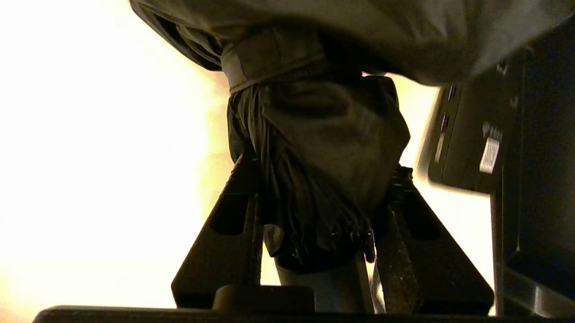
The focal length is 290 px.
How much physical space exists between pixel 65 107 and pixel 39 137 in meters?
0.029

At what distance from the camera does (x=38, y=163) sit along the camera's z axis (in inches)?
8.63

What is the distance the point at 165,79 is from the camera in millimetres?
240

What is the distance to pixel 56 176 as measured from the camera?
0.227 meters

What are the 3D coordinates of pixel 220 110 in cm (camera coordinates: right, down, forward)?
(-6.2, -4.6, 25.9)

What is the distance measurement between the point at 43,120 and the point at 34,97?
0.056ft

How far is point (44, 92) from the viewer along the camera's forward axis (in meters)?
0.209

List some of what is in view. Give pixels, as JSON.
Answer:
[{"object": "umbrella", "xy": [323, 135]}]

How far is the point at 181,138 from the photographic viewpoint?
25.9 centimetres

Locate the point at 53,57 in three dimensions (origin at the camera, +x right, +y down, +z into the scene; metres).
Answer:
(-0.170, -0.075, 0.206)

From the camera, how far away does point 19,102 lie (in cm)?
20.5

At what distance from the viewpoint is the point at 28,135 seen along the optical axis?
0.695 feet

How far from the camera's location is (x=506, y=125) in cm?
28.1
